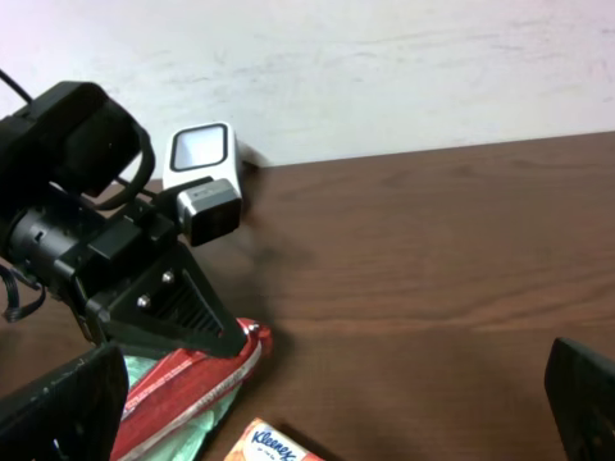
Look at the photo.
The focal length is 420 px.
**Question:** Range to pixel (172, 424)?
**Answer:** 9.3 inches

**Question:** What's the camera's distance to pixel (541, 31)?
**Answer:** 18.9 inches

**Question:** what depth is pixel (28, 397) at
**Answer:** 2.9 inches

**Question:** Camera-to-pixel (404, 56) range?
**Answer:** 20.4 inches

**Question:** Need depth of pixel (201, 265) from the camera.
**Answer:** 17.2 inches

**Question:** Along the viewing direction, how far away is pixel (139, 400)?
**Answer:** 9.0 inches

**Question:** Between pixel (28, 397) and pixel (310, 132), what's the distance?
**Answer:** 21.4 inches

